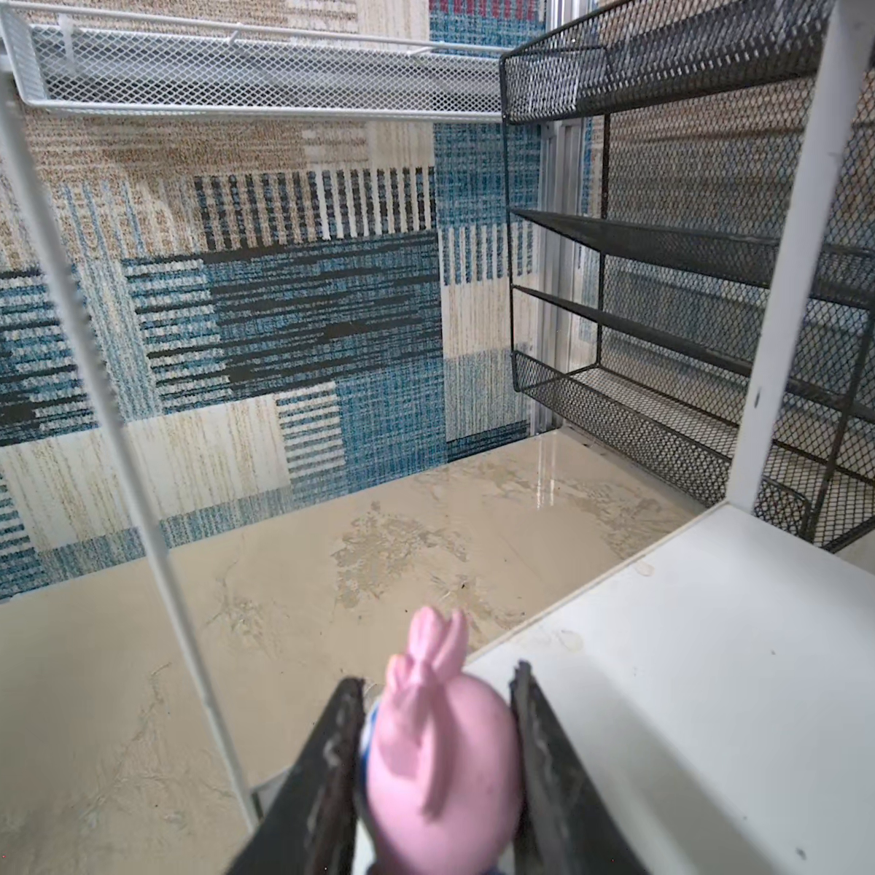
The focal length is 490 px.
Is the gap between the fingertips and the pink bunny toy smaller than 4.3 cm?
A. No B. Yes
B. Yes
